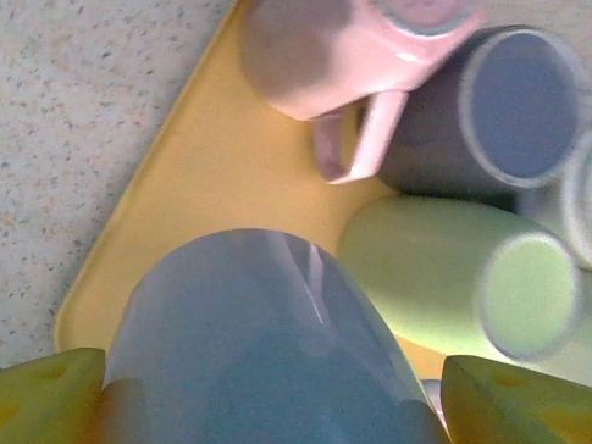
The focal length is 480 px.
[request] The purple mug at (485, 105) — depth? [meters] No need to be exact.
[reply] Roughly 0.21 m.
[request] The spot at pixel (524, 215) — depth? [meters] No need to be exact.
[reply] Roughly 0.25 m.
[request] The spot at pixel (424, 76) — depth? [meters] No need to be exact.
[reply] Roughly 0.19 m.
[request] The pink mug at (350, 20) — depth? [meters] No need to be exact.
[reply] Roughly 0.17 m.
[request] The lime-green mug at (442, 270) — depth? [meters] No need to be exact.
[reply] Roughly 0.21 m.
[request] The spot at pixel (286, 161) — depth? [meters] No need to be exact.
[reply] Roughly 0.27 m.
[request] Depth to the spot at pixel (46, 171), please. [meters] No need to be exact.
[reply] Roughly 0.23 m.
